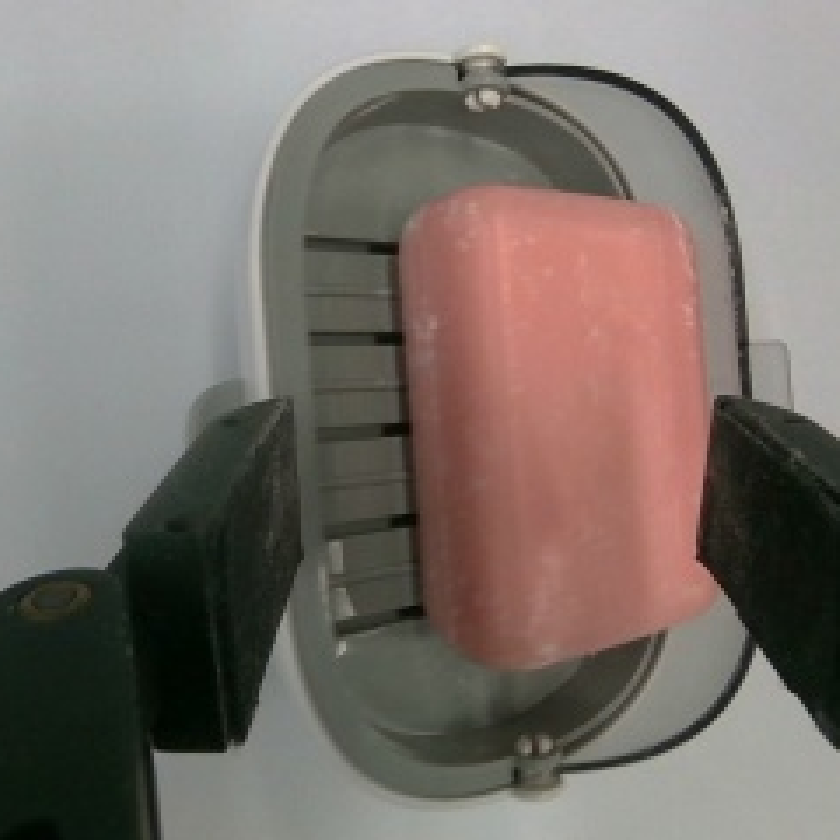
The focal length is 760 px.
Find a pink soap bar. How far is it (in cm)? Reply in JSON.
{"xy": [551, 281], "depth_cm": 11.6}
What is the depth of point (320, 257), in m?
0.12
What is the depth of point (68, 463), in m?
0.17
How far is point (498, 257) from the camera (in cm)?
11.1
